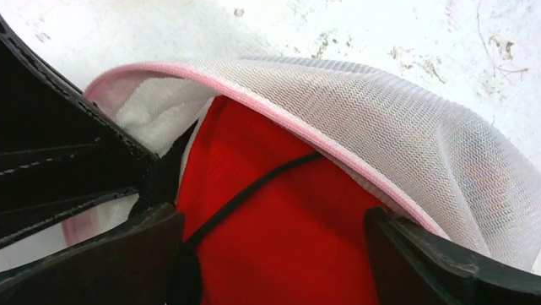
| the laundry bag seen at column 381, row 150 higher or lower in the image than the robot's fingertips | Higher |
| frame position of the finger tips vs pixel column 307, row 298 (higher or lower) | Higher |
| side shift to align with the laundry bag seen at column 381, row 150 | Right 4 centimeters |
